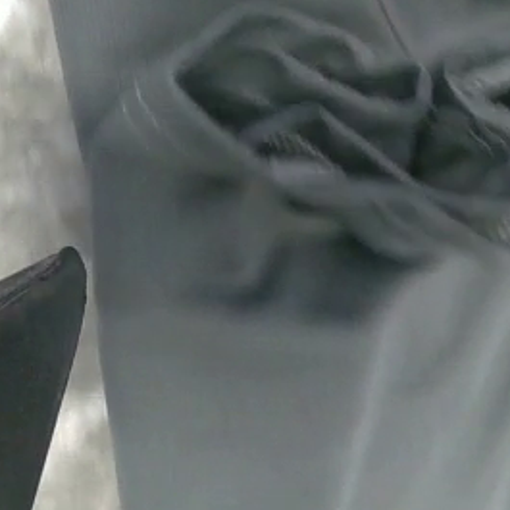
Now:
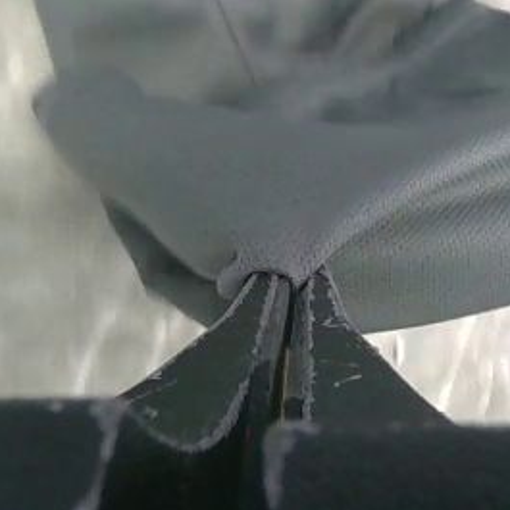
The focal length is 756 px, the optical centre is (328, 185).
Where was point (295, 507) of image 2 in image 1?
on the gripper
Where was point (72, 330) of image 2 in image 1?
out of view
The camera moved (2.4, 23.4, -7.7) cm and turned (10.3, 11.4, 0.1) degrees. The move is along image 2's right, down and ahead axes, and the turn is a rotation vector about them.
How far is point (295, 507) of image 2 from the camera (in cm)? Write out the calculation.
In image 1: it moves with the camera, so can't triangulate
Estimated depth ≈ 3.1 cm
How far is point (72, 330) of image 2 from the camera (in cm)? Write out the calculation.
In image 1: out of view, so can't triangulate
Estimated depth ≈ 29.5 cm
